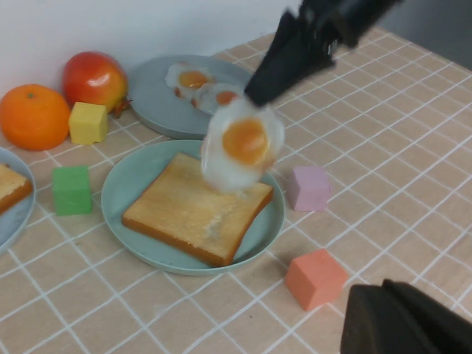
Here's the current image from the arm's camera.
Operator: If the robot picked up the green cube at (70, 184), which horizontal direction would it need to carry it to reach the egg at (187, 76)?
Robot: right
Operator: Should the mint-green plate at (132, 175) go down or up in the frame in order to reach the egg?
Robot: up
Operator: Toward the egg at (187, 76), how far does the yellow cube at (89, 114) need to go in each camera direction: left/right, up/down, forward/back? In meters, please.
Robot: right 0.111 m; up 0.071 m; forward 0.108 m
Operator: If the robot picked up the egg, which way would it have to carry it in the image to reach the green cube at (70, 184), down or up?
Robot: down
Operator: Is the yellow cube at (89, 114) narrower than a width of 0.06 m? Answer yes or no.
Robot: yes
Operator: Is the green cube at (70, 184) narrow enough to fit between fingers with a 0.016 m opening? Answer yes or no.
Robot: no
